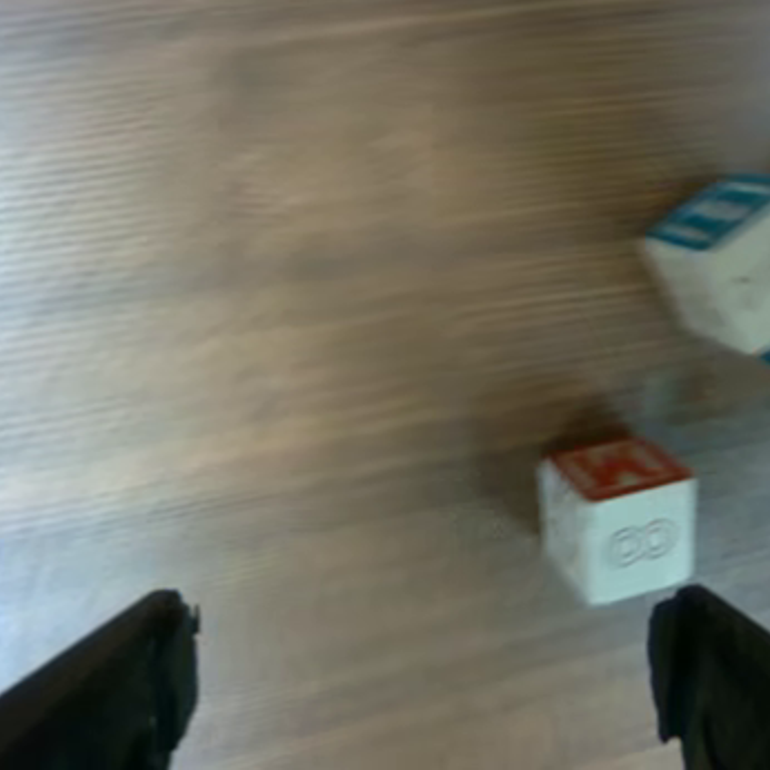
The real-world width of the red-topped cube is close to 0.044 metres.
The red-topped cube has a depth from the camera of 0.179 metres.
